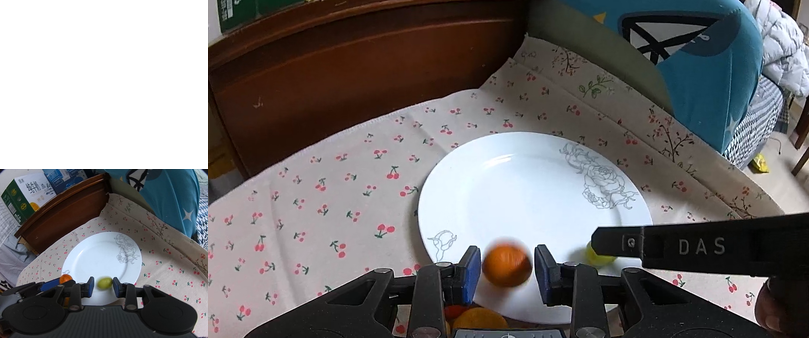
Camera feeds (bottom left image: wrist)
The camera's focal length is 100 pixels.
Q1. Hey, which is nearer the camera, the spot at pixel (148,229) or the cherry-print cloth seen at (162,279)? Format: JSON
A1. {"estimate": "cherry-print cloth seen at (162,279)"}

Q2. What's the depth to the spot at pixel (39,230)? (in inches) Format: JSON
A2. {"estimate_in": 14}

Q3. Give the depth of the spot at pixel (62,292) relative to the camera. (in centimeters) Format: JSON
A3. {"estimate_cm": 8}

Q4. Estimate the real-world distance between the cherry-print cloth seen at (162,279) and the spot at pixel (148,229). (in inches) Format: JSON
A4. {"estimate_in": 5}

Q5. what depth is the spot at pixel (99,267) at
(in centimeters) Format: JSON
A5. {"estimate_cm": 23}

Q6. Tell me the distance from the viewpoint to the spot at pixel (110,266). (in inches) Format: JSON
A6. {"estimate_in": 9}

